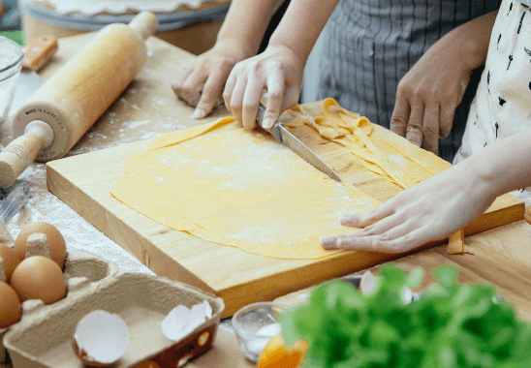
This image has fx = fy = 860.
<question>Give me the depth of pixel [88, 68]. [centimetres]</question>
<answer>That's 123.0cm.</answer>
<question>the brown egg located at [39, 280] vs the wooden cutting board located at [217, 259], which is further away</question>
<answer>Looks like the wooden cutting board.</answer>
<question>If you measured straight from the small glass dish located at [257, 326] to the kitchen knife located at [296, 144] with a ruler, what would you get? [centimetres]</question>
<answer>Best guess: 38.0cm.</answer>
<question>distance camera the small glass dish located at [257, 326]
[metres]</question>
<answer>Roughly 0.786m.</answer>
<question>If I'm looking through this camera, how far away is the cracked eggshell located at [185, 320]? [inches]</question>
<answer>The cracked eggshell located at [185, 320] sits about 30.2in away.</answer>
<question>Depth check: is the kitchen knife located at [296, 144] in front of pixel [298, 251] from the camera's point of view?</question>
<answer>No</answer>
